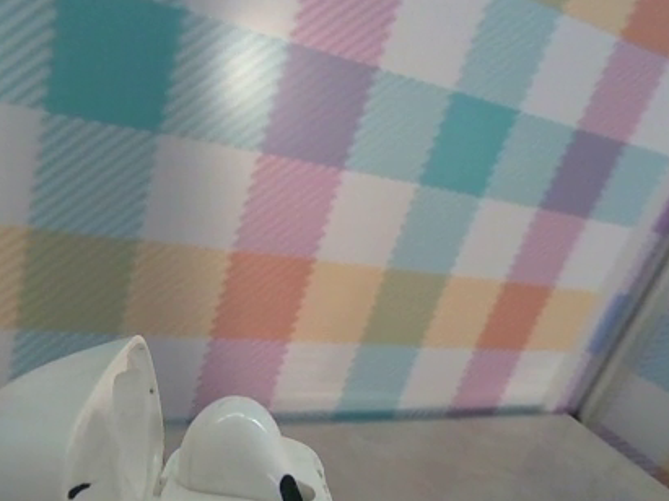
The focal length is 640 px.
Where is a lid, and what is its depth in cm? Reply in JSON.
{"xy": [57, 459], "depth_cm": 5.3}
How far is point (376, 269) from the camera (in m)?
0.644
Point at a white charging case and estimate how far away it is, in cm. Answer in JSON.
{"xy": [46, 488], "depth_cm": 5.2}
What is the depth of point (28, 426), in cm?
5.6
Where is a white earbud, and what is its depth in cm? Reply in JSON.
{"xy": [235, 456], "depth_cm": 7.4}
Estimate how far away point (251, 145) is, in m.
0.525
